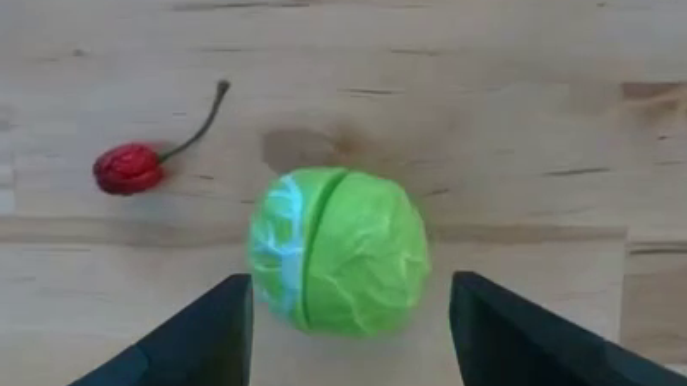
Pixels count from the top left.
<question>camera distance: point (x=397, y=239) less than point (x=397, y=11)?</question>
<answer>Yep.</answer>
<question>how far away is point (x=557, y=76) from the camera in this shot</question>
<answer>18 centimetres.</answer>
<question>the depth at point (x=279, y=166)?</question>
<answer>19 centimetres.</answer>
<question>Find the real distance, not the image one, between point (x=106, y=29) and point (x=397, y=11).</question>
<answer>10 centimetres.</answer>
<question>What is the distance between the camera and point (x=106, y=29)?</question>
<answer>19 centimetres.</answer>
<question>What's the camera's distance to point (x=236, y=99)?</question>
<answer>19 centimetres.</answer>
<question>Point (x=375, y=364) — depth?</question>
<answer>20 centimetres.</answer>
